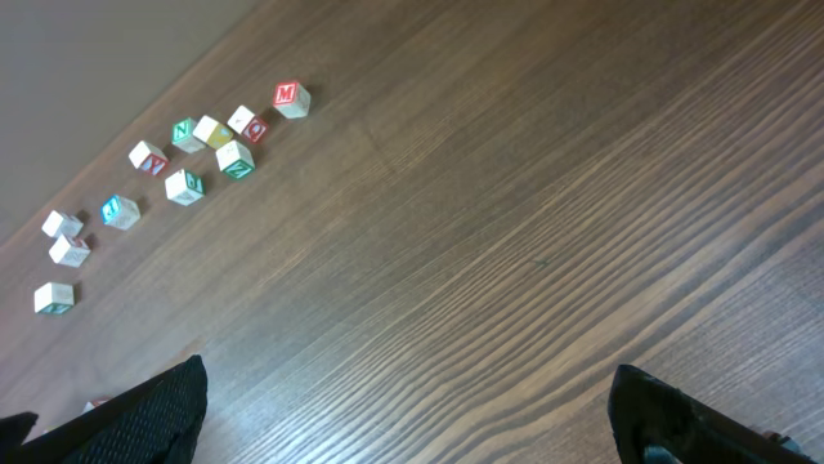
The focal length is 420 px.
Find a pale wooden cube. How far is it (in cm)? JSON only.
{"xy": [61, 224], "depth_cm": 57.5}
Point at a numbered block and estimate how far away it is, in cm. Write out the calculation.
Pixel: (292, 98)
Opposite edges: (273, 99), (309, 99)
Span in pixels = 309 - 273 = 36 px
True span ≈ 4.2 cm
Distance = focal length * true span / span in pixels = 420 * 4.2 / 36 = 49.0 cm
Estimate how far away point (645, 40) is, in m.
0.40
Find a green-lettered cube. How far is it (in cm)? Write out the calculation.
Pixel: (184, 141)
Opposite edges: (179, 121), (192, 152)
Span in pixels = sqrt((192 - 179)^2 + (152 - 121)^2) = 34 px
True span ≈ 4.2 cm
Distance = focal length * true span / span in pixels = 420 * 4.2 / 34 = 51.9 cm
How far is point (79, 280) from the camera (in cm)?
56.8
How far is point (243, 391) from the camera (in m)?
0.43
